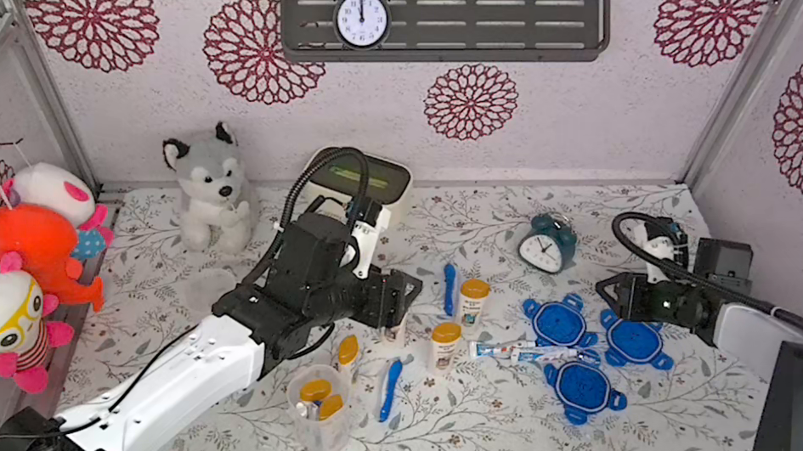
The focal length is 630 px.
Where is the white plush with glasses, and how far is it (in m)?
(1, 313), 0.817 m
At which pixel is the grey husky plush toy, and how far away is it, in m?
(217, 203), 1.017 m
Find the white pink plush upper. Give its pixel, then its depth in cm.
(42, 184), 95.7 cm
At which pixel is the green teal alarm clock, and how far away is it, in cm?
(549, 245), 107.0 cm
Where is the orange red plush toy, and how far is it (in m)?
(41, 235), 0.907 m
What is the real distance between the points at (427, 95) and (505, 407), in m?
0.555
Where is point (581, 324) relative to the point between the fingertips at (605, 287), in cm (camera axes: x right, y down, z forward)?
-1.7, 6.4, 5.6
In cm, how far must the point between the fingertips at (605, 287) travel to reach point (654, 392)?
17.4
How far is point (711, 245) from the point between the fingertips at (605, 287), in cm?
20.5
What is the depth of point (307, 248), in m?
0.622
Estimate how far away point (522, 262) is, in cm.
111.2
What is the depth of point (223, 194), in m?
1.012
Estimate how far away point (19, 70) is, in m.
1.034
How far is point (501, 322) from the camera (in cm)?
104.6
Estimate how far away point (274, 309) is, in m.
0.612
